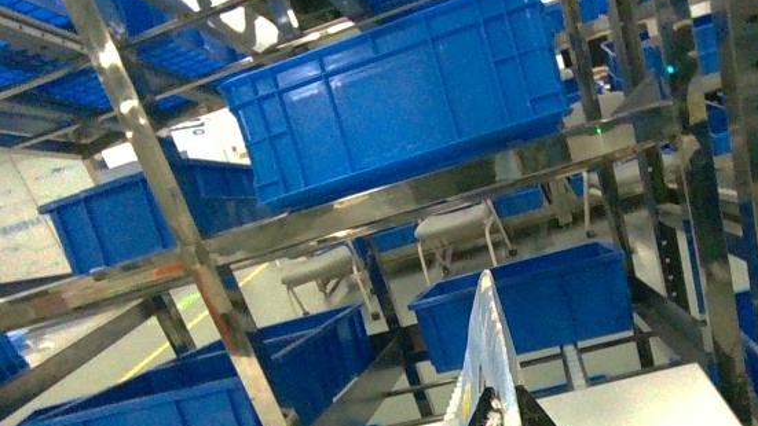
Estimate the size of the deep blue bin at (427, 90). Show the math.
True size ≈ 38.9 cm
Endpoints: (250, 151), (552, 48)
Size in the image = √((552 − 250)² + (151 − 48)²) = 319 px
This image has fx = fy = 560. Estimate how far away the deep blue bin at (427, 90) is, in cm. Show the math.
Distance from the camera = focal length × true size ÷ size in the image = 560 × 38.9 ÷ 319 = 68.3 cm
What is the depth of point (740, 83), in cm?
64.2
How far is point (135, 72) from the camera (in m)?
0.683
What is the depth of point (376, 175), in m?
0.686
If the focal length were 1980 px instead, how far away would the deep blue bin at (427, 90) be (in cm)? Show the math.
Distance from the camera = focal length × true size ÷ size in the image = 1980 × 38.9 ÷ 319 = 241.4 cm
